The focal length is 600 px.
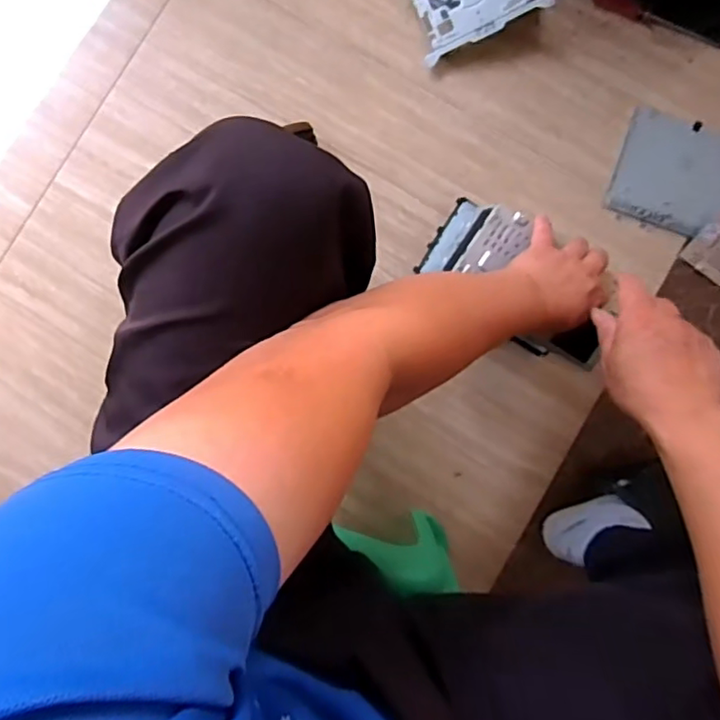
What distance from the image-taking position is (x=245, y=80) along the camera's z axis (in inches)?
31.12

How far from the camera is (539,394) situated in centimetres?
86.3

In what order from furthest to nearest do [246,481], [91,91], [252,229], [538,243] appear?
1. [91,91]
2. [538,243]
3. [252,229]
4. [246,481]

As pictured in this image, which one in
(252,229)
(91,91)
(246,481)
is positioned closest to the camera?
(246,481)

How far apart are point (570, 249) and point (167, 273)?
1.362 feet

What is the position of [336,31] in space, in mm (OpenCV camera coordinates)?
(-34, -477, 806)

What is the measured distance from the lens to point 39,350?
78.2cm

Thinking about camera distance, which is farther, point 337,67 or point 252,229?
point 337,67

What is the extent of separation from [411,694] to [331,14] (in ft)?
2.655

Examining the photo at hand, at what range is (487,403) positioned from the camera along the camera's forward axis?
86.3 centimetres

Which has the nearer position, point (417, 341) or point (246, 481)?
point (246, 481)

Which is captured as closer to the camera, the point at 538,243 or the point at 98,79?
the point at 538,243

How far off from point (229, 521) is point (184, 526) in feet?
0.065

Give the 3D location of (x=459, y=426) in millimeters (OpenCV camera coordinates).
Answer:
(131, 84, 867)

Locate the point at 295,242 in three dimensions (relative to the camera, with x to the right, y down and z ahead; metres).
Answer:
(-0.040, -0.073, 0.357)

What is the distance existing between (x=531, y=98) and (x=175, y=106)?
510mm

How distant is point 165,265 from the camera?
343mm

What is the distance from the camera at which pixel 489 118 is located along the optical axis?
33.21 inches

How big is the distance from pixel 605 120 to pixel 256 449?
0.803m

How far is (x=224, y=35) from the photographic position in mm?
784

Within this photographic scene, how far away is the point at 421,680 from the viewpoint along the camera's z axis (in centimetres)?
48.1

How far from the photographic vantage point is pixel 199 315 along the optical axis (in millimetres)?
342

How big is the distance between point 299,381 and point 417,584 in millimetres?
407
